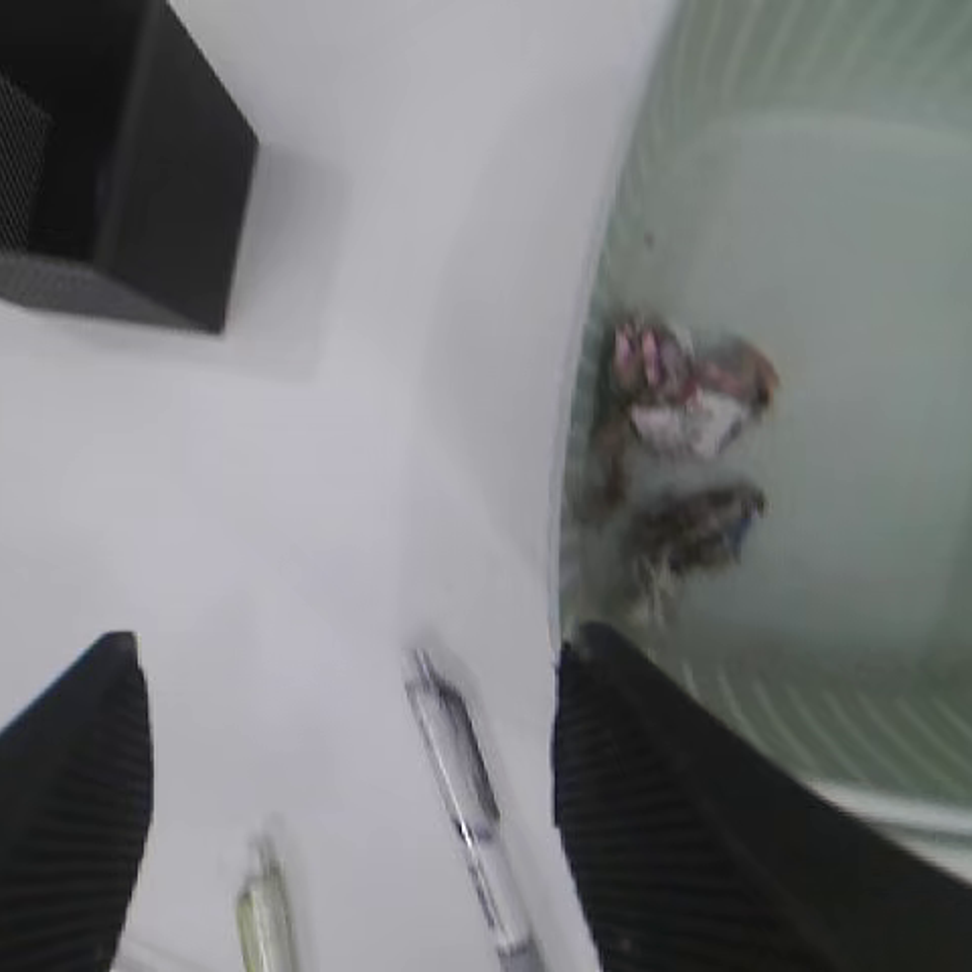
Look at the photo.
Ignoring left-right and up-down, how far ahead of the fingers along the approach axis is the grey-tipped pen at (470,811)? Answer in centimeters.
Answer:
approx. 12.6 centimeters
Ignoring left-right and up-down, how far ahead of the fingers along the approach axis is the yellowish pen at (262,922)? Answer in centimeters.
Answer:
approx. 11.9 centimeters
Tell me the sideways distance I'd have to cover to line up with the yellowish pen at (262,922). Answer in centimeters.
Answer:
left by 2.4 centimeters
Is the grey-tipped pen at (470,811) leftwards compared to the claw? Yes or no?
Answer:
no
